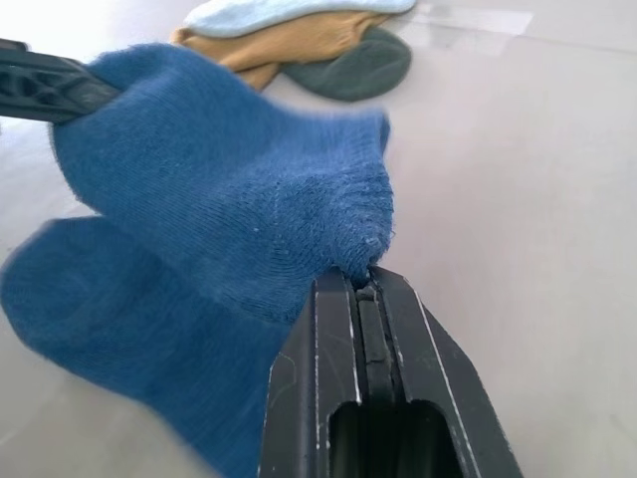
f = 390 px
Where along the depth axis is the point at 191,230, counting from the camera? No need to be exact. Close to 133 millimetres.
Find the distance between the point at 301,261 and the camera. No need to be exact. Depth: 107 millimetres.
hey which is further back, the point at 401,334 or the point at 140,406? Probably the point at 140,406.
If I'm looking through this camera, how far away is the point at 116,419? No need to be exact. It's about 164 millimetres away.
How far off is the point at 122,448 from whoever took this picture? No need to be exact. Approximately 157 millimetres.
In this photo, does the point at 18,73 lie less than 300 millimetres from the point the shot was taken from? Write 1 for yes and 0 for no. 1
